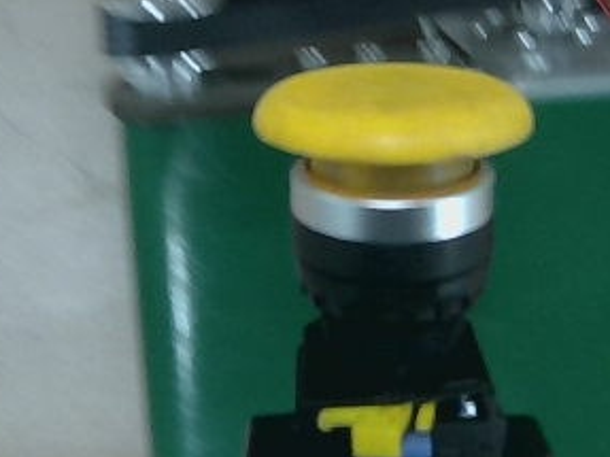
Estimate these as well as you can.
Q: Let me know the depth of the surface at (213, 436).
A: About 0.257 m from the camera.
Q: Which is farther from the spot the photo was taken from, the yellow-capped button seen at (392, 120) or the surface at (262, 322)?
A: The surface at (262, 322) is deeper.
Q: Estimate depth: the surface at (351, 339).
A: Approximately 0.149 m.
